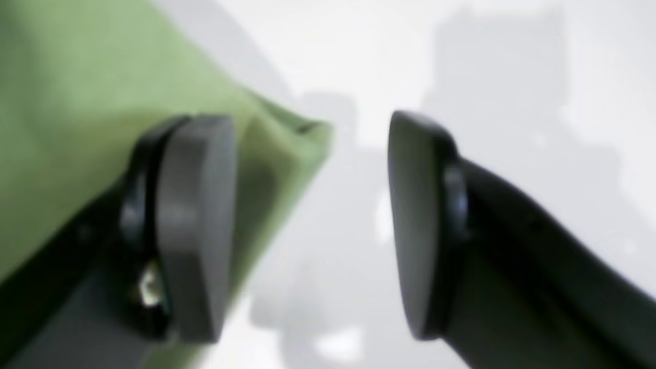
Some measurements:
- Less than 0.24 m from the camera: is that where the spot at pixel (361, 322) is? Yes or no?
- Yes.
- From where the camera sits, does the spot at pixel (326, 37) lie nearer than the spot at pixel (464, 291)? Yes or no?
- No.
- Is the spot at pixel (465, 26) at less than 0.1 m from the camera? Yes or no?
- No.
- Tell me how far into the scene the spot at pixel (431, 12) sits, measured from the camera. Use a full sentence.
- The distance between the lens and the spot at pixel (431, 12) is 0.183 m.
- how far away is the spot at pixel (330, 320) from the camera in this shot
Use a full sentence.
- From the lens, the spot at pixel (330, 320) is about 0.181 m away.
- Is the camera more than 0.3 m away from the spot at pixel (523, 58)? Yes or no?
- No.
- Based on this photo, what's the distance between the spot at pixel (465, 26) and the spot at pixel (523, 58)? Use a full sentence.
- Taking depth into account, the spot at pixel (465, 26) and the spot at pixel (523, 58) are 0.022 m apart.
- Roughly how far is the spot at pixel (464, 291) from the spot at pixel (361, 322) in the actual scene? Use a full sentence.
- The straight-line distance between the spot at pixel (464, 291) and the spot at pixel (361, 322) is 0.101 m.
